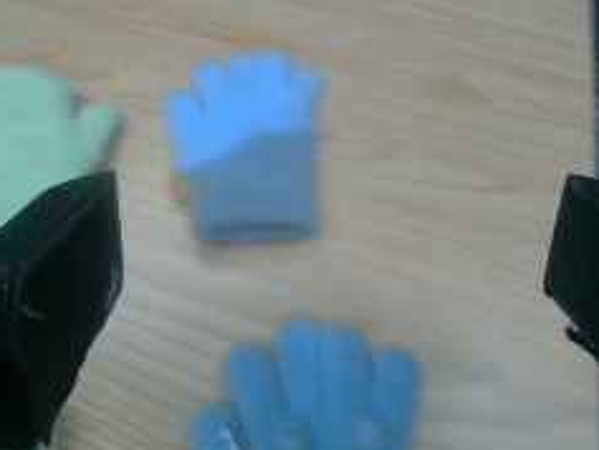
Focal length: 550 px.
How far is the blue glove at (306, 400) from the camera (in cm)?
21.2
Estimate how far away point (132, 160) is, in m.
0.283
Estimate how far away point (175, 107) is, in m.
0.301
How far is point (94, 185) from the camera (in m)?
0.087
